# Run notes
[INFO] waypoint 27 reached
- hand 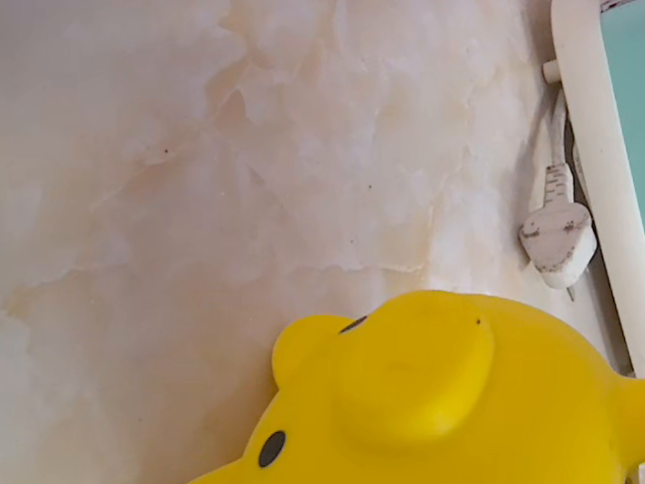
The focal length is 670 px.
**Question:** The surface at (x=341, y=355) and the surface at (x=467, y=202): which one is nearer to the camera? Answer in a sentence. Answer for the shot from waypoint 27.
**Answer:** In the depth comparison of the surface at (x=341, y=355) and the surface at (x=467, y=202), the closer one is the surface at (x=341, y=355).

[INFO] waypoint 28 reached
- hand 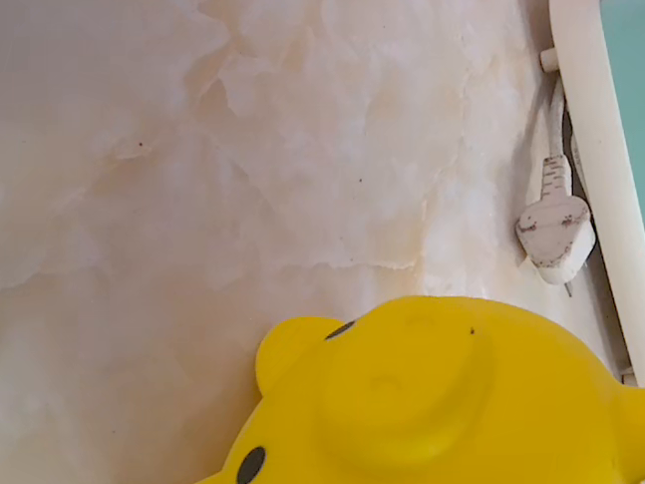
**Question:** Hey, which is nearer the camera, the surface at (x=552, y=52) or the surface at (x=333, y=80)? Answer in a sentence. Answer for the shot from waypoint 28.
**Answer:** The surface at (x=552, y=52) and the surface at (x=333, y=80) differ in depth, and the closer of them is the surface at (x=333, y=80).

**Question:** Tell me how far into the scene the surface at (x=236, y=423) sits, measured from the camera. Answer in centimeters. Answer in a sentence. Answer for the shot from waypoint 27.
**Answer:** The estimated depth of the surface at (x=236, y=423) from the camera is 18.9 cm.

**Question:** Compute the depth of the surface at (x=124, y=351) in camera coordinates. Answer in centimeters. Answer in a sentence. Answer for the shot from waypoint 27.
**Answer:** The surface at (x=124, y=351) sits 16.9 cm from the camera.

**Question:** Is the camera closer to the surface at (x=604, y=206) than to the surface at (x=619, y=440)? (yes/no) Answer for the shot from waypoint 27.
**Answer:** no

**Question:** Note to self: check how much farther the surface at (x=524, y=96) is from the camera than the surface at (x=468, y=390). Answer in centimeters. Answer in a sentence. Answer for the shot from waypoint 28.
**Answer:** Relative to the surface at (x=468, y=390), the surface at (x=524, y=96) is further back by 23.2 cm.

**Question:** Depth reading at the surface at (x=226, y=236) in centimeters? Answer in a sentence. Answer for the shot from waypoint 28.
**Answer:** Looking through the camera, the surface at (x=226, y=236) is about 19.1 cm away.

